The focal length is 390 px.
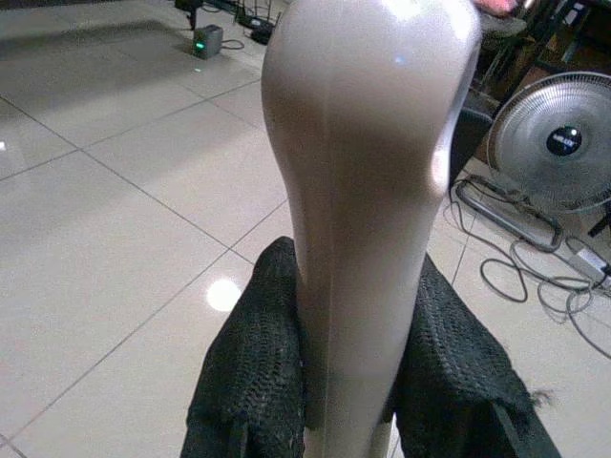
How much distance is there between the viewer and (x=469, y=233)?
3.908 feet

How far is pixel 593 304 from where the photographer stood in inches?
43.83

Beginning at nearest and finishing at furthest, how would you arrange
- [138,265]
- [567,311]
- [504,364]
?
[504,364]
[138,265]
[567,311]

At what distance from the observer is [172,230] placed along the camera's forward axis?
889 millimetres

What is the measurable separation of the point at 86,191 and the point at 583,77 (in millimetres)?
1380

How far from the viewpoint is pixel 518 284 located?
3.559 ft

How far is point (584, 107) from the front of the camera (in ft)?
3.659

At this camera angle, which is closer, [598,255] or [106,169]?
[106,169]

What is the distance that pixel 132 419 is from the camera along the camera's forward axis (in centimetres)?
60.9

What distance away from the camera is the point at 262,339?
61 millimetres

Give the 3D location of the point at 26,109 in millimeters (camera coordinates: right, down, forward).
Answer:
(-757, -327, 1041)

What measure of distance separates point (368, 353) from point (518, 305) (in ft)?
3.675

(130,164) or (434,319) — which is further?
(130,164)

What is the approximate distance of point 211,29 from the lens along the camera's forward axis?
151.9 centimetres

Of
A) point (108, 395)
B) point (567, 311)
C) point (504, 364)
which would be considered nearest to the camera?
point (504, 364)

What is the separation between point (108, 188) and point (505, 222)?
117.8 cm

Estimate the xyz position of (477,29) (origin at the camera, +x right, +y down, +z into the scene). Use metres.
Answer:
(0.029, -0.035, 0.067)

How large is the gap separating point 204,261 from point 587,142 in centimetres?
111.3

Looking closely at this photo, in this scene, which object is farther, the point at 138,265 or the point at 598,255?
the point at 598,255

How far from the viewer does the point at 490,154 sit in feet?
4.254

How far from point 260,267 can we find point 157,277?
783 mm

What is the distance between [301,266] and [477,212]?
135.5 cm

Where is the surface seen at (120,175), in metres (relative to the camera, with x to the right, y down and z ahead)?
(-0.464, -0.138, 0.964)
